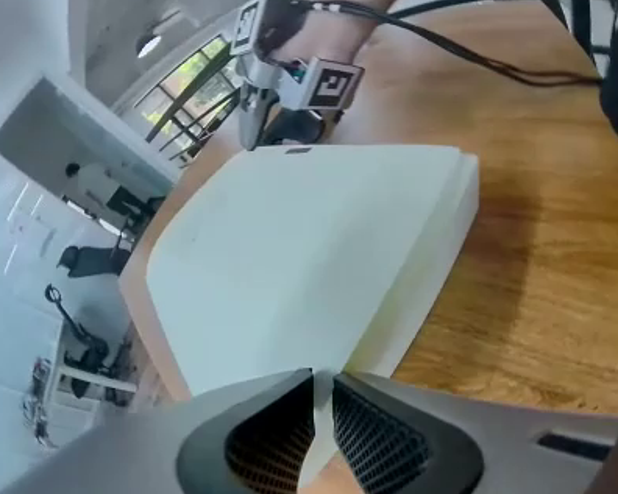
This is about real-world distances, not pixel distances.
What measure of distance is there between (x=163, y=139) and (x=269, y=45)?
5837mm

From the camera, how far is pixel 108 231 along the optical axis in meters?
2.183

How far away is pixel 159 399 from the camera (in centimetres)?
141.6

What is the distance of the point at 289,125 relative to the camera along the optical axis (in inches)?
11.48

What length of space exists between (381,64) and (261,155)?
338 millimetres

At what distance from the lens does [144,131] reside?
4.683m

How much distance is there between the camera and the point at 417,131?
25.1cm

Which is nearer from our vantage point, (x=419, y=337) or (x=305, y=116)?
(x=419, y=337)

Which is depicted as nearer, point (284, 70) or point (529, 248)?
point (529, 248)

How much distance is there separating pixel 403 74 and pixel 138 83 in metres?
6.219

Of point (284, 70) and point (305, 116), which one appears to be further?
point (305, 116)

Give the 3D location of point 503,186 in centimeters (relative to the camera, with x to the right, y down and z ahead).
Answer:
(16.6, -5.5, 16.3)

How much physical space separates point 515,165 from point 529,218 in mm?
59

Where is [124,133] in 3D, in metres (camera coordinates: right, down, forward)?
(-2.032, -1.265, 2.102)

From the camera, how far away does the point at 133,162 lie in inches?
102.00

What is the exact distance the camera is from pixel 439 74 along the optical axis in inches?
11.24

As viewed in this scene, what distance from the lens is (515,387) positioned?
0.324ft

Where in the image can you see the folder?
(314, 253)
